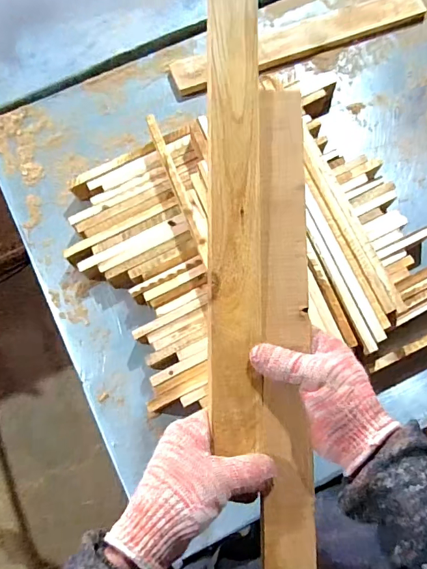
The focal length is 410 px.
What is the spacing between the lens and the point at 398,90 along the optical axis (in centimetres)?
88.5

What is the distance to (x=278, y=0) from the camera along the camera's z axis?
0.972m

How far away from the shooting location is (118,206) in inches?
30.49

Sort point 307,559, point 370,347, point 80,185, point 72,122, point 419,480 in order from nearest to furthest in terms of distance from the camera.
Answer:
point 419,480, point 307,559, point 370,347, point 80,185, point 72,122

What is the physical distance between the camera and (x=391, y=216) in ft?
2.484

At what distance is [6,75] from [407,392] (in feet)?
3.361

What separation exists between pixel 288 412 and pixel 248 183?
0.715 ft

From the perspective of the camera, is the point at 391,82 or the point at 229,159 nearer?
the point at 229,159

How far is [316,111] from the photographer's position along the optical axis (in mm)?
841

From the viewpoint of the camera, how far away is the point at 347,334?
2.072 feet

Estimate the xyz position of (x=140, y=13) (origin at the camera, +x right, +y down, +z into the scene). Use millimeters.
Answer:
(-160, -592, 957)

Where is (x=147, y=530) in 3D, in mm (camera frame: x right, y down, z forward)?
(-49, 183, 298)

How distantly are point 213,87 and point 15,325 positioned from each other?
48.59 inches

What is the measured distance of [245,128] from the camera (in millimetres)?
405

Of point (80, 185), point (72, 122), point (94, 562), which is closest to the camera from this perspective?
point (94, 562)

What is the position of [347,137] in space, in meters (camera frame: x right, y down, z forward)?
(0.269, -0.293, 0.848)

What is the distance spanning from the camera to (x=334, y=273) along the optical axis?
2.187 ft

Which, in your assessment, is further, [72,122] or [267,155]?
[72,122]

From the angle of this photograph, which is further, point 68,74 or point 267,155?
point 68,74

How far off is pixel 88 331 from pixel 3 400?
80.3cm

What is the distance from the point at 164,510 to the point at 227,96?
366 millimetres

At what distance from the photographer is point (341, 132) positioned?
2.795 feet

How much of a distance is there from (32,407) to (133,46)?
1.086 metres
